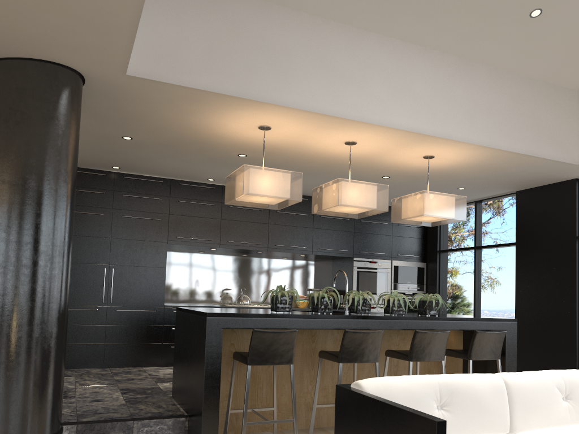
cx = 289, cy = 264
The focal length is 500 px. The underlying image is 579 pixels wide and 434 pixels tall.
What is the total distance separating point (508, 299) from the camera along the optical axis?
272 inches

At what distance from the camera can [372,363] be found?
490 centimetres

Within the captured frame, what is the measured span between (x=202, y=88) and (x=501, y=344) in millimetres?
3520

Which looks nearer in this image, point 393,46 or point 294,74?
point 294,74

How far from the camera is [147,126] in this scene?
4645 mm

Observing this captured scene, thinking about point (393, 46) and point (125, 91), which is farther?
point (393, 46)

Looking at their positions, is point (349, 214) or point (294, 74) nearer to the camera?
point (294, 74)

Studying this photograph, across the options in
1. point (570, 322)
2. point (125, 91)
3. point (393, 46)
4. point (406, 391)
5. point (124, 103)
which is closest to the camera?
point (406, 391)

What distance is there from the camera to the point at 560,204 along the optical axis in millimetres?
6134

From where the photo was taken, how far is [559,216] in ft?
20.1

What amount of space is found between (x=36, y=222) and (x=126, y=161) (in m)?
2.81

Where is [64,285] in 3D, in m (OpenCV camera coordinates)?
(-1.55, 0.14, 3.44)

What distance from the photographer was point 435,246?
8.21 meters

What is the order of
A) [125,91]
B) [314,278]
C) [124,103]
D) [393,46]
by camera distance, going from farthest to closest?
1. [314,278]
2. [393,46]
3. [124,103]
4. [125,91]

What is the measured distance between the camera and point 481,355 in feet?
15.2

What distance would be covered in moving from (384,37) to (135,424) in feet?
12.8

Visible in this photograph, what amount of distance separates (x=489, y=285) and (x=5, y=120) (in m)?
6.31

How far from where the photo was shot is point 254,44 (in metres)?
3.94

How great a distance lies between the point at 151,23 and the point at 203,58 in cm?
42

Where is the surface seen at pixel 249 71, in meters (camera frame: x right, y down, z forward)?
(-0.32, -1.51, 3.91)

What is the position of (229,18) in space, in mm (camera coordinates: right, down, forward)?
(-466, -1908, 3861)

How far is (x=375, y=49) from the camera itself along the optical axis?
4400mm

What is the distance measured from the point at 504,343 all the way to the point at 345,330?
1.86 metres
